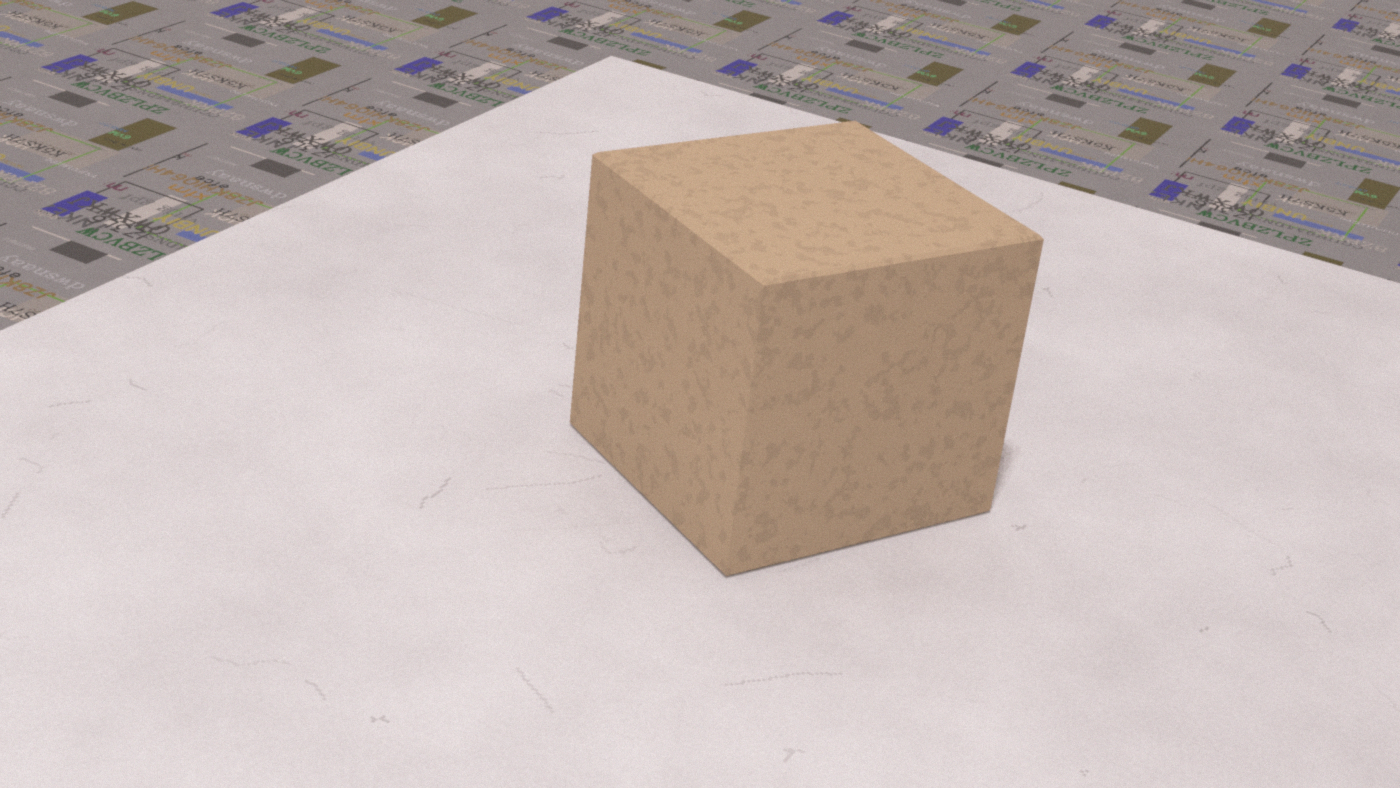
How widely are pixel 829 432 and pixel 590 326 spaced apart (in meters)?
0.062

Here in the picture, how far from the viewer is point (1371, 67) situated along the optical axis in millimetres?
3381

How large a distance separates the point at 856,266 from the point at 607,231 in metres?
0.060

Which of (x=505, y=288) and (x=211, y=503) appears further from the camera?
(x=505, y=288)

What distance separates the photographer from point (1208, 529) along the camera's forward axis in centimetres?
43.0

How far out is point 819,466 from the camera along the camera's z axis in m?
0.393

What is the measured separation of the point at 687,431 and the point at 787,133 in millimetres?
73

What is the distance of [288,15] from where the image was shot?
120.06 inches

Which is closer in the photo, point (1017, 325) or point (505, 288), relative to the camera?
point (1017, 325)

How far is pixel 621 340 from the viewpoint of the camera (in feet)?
1.358

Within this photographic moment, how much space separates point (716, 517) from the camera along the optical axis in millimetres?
393

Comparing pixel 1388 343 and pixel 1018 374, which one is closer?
pixel 1018 374

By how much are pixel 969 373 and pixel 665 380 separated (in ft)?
0.195

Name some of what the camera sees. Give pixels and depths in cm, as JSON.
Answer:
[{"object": "box", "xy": [798, 338], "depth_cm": 37.5}]

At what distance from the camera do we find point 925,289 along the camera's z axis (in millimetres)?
387

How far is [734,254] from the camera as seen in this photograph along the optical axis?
0.374 metres

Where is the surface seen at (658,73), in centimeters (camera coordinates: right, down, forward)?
(-1.3, -10.0, 64.5)

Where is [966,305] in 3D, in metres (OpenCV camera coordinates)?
(0.051, -0.017, 0.394)
